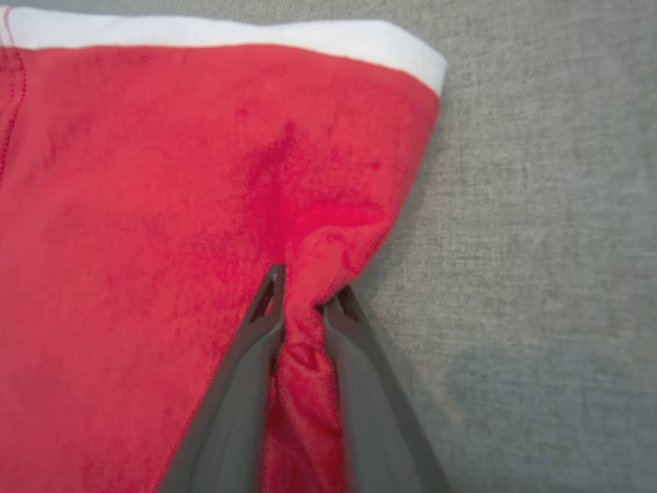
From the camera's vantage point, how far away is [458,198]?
10.0 cm

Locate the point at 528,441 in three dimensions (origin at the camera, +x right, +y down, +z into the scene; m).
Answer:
(0.046, 0.045, 0.082)

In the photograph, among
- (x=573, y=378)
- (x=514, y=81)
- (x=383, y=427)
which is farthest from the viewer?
(x=514, y=81)

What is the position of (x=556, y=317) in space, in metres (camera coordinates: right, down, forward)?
(0.054, 0.017, 0.085)

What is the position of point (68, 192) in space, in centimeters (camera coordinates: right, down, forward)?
(-9.3, -2.0, 11.2)

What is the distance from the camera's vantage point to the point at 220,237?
10.1 centimetres

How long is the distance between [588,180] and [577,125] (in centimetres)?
1.5

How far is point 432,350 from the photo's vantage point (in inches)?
3.67

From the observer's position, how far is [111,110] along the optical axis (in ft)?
0.377

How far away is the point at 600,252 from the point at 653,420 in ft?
0.121

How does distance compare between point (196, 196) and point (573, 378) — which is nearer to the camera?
point (573, 378)

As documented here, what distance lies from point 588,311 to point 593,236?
1.8 cm

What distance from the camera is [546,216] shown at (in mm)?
91

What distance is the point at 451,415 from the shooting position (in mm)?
89

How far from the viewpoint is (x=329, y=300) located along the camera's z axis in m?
0.085

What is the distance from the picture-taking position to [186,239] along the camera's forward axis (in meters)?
0.102

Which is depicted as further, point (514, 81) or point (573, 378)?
point (514, 81)

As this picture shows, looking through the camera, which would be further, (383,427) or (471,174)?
(471,174)

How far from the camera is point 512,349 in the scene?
0.087 metres

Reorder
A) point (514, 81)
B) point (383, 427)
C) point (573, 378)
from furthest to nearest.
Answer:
1. point (514, 81)
2. point (573, 378)
3. point (383, 427)

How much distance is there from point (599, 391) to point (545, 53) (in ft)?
0.294

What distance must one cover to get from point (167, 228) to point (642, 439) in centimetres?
12.9

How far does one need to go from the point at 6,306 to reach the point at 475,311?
0.156 m
